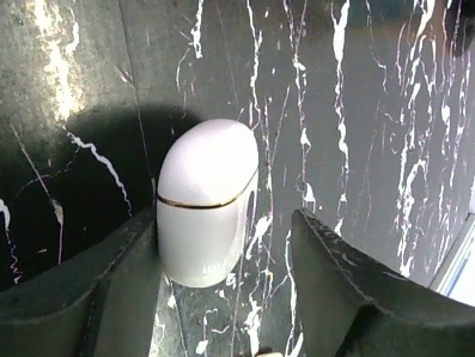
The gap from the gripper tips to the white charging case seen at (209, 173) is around 1.2 in.
